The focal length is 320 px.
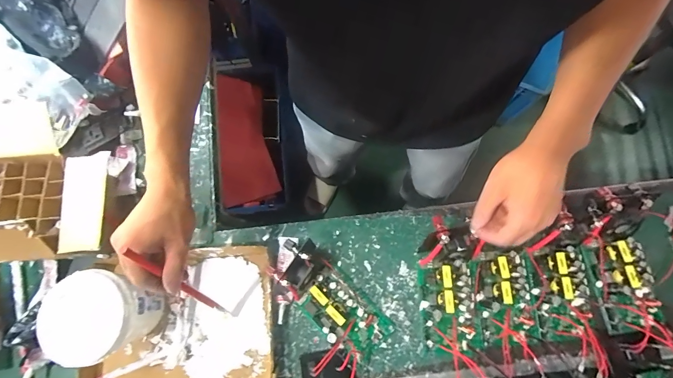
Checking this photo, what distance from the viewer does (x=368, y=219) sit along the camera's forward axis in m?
0.578

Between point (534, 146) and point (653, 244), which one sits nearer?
point (534, 146)

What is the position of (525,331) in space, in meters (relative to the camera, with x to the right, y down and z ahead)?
(0.308, 0.234, 0.520)

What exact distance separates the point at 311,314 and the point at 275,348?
84 millimetres

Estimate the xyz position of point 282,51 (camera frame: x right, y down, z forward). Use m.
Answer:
(-0.184, -0.462, 1.070)

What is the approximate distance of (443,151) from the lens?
55.3 cm

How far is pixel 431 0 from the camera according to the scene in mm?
325

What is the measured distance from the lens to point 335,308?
511mm

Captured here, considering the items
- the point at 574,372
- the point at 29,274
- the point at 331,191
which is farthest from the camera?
the point at 331,191

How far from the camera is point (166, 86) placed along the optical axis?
13.82 inches

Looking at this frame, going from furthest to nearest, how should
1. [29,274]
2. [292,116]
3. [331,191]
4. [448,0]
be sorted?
[331,191]
[292,116]
[29,274]
[448,0]

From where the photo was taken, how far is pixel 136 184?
0.592 m

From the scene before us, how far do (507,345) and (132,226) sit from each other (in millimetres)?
569

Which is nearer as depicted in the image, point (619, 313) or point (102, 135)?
point (619, 313)

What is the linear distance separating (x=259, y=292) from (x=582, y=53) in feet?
1.776

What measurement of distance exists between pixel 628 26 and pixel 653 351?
1.632 ft

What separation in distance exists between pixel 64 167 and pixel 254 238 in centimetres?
29.9

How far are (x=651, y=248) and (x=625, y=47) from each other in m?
0.481

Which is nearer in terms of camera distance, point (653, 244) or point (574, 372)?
point (574, 372)

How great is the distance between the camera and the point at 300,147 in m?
1.146

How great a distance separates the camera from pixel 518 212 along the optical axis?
1.135 feet

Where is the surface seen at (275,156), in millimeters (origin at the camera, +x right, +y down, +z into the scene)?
(-220, -117, 1132)

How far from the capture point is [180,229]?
1.219 feet
